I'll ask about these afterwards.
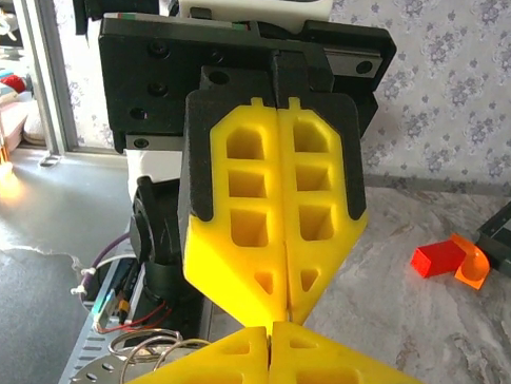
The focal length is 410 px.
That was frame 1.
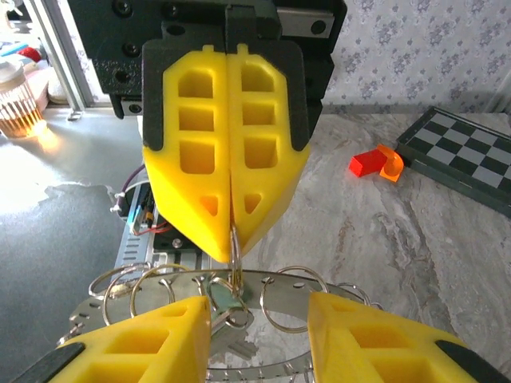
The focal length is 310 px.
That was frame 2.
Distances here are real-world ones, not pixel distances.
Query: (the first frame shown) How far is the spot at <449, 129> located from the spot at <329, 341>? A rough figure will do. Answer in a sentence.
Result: A straight line from the spot at <449, 129> to the spot at <329, 341> would be 0.71 m long.
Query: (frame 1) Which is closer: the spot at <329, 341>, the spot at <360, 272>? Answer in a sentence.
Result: Between the spot at <329, 341> and the spot at <360, 272>, the lens is nearest to the spot at <329, 341>.
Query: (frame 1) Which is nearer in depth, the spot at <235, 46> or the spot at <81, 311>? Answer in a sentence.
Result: Measured from the camera, the closer of the spot at <235, 46> and the spot at <81, 311> is the spot at <235, 46>.
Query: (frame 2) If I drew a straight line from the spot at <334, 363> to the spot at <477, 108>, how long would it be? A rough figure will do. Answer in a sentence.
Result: The segment joining the spot at <334, 363> and the spot at <477, 108> has a length of 0.97 m.
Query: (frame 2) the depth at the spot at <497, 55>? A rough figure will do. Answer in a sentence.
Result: The spot at <497, 55> appears at a camera distance of 0.71 m.
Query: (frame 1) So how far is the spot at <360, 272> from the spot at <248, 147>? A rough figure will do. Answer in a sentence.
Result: distance from the spot at <360, 272> to the spot at <248, 147> is roughly 0.44 m
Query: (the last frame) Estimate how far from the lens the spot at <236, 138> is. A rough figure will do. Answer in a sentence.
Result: From the look of it, the spot at <236, 138> is 0.09 m from the camera.
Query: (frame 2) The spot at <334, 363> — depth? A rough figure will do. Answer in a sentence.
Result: The spot at <334, 363> has a depth from the camera of 0.07 m.
